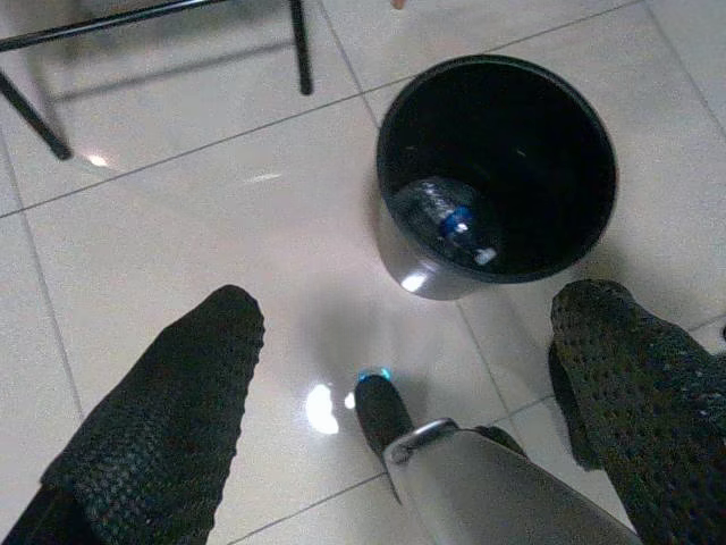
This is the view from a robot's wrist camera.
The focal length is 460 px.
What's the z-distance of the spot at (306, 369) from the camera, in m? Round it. It's 0.65 metres away.
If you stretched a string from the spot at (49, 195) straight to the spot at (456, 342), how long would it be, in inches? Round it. About 25 inches.
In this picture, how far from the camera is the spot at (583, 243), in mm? Approximately 431 millimetres.
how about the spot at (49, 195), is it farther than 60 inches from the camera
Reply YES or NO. NO
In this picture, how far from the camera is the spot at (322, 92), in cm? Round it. About 74 centimetres.
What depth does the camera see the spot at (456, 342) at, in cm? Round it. Roughly 67 centimetres from the viewpoint.
